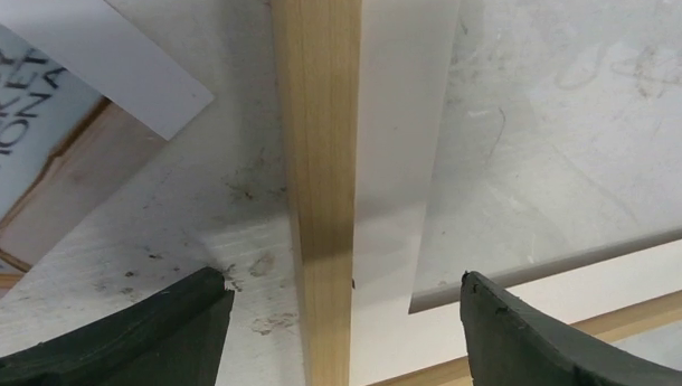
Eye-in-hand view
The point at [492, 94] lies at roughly 136 mm from the camera.
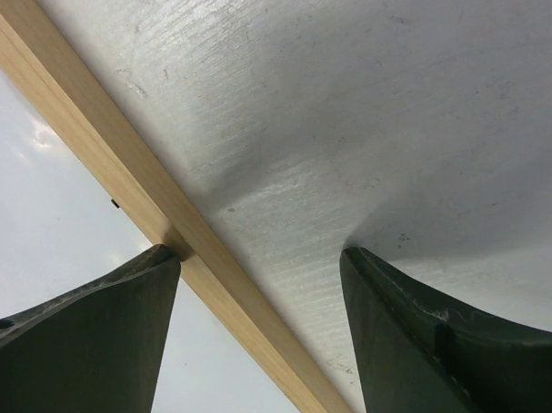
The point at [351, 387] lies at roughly 204 mm from the camera.
